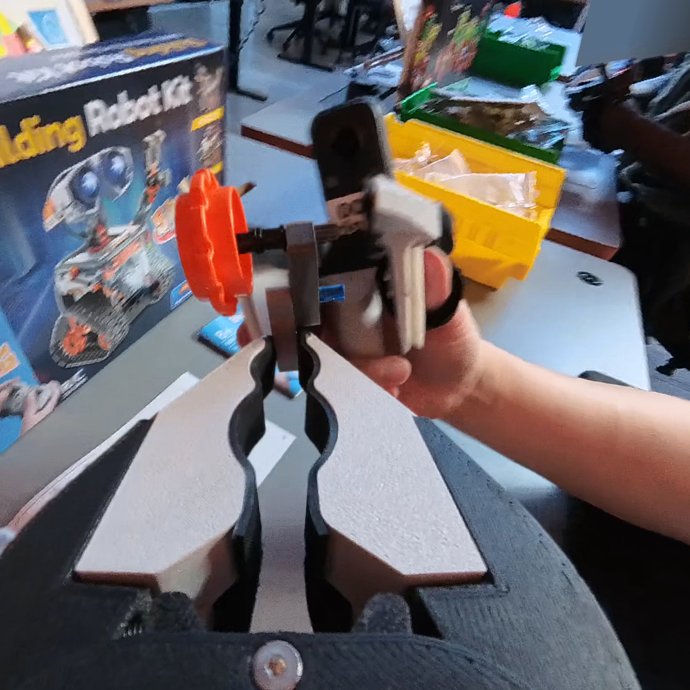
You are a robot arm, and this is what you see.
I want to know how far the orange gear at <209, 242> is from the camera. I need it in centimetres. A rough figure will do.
10

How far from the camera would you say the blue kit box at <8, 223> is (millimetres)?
227

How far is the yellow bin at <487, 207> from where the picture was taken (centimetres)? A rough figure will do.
54

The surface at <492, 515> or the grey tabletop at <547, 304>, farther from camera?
grey tabletop at <547, 304>

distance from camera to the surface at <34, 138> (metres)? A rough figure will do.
0.23

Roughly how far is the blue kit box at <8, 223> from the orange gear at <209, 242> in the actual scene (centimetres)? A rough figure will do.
21

